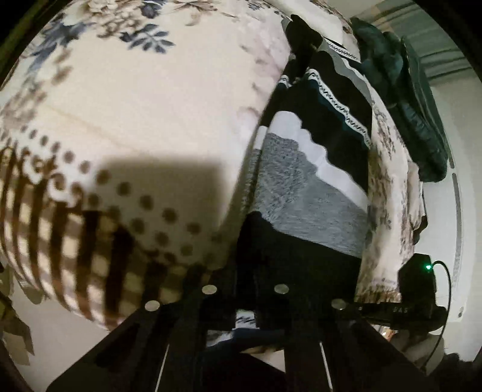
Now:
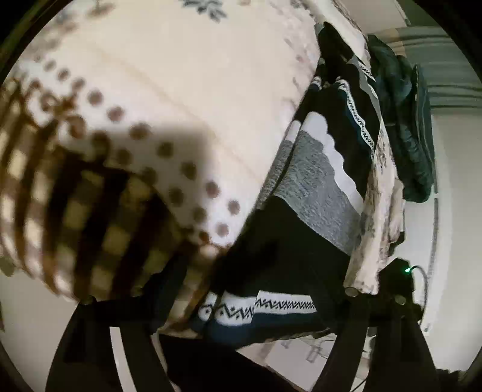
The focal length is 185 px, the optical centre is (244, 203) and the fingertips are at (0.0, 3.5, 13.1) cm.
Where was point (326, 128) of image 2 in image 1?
[299, 124]
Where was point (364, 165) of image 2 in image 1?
[358, 154]
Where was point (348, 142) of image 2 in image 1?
[332, 134]
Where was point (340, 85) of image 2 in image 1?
[309, 75]
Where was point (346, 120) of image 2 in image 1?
[325, 111]
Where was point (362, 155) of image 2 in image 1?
[353, 144]
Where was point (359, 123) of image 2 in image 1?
[342, 111]
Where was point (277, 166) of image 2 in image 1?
[246, 180]
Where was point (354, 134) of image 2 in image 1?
[339, 125]
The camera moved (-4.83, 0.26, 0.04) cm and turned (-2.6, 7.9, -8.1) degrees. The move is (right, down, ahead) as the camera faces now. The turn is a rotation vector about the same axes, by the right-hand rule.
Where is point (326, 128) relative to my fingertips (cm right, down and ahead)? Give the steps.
Same point in image 1: (299, 124)
Lens distortion: too large to triangulate
Depth by eye ≈ 16.8 cm
Right of the camera ≈ 8.5 cm
Down from the camera ≈ -7.8 cm
From the fingertips = (right, down, depth) − fingertips = (8.5, -7.8, 16.8) − (0.0, 3.5, 13.1) = (8.5, -11.3, 3.7) cm
Between the fingers? no
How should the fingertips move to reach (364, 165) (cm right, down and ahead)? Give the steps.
Same point in image 1: (358, 154)
Lens distortion: too large to triangulate
Depth by eye ≈ 23.8 cm
Right of the camera ≈ 18.4 cm
Down from the camera ≈ -6.0 cm
From the fingertips = (right, down, depth) − fingertips = (18.4, -6.0, 23.8) − (0.0, 3.5, 13.1) = (18.4, -9.5, 10.7) cm
Between the fingers? no
